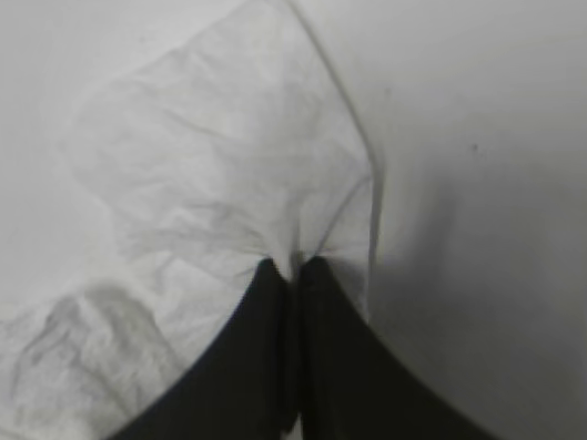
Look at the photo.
How much distance separates the camera from the waste paper at (219, 167)? 13.1 cm
